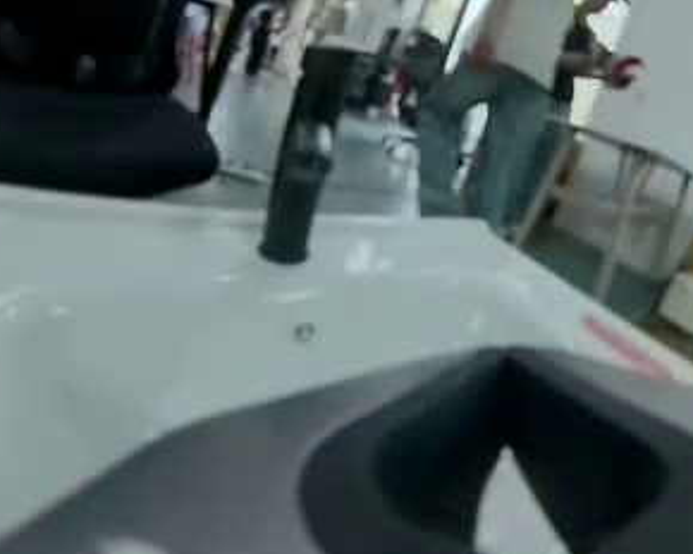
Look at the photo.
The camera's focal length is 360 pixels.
1. The point at (620,96) is how far from the camera? No need to be exact.
189 centimeters
2. Is the point at (610,185) more in the foreground than the point at (428,41)? Reply YES or NO.
YES
3. Depth-wise, the point at (373,77) or the point at (383,192): which comes first?
the point at (383,192)
4. Compare the depth of the point at (536,340) and the point at (524,194); which is closer to the camera?
the point at (536,340)
